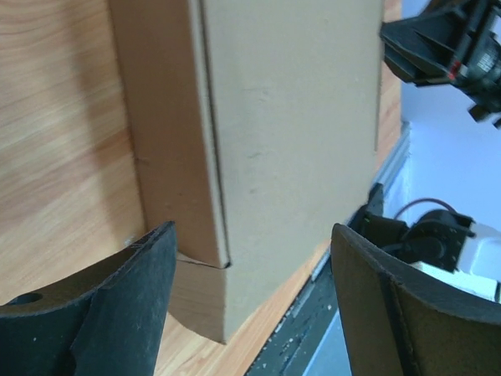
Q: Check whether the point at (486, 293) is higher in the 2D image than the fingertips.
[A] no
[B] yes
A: A
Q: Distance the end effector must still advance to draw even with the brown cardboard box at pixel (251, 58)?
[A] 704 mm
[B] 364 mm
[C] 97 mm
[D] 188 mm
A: C
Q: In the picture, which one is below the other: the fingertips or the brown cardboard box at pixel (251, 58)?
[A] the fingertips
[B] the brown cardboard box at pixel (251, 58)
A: A
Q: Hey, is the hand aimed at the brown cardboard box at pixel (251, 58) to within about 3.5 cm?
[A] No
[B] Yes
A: B
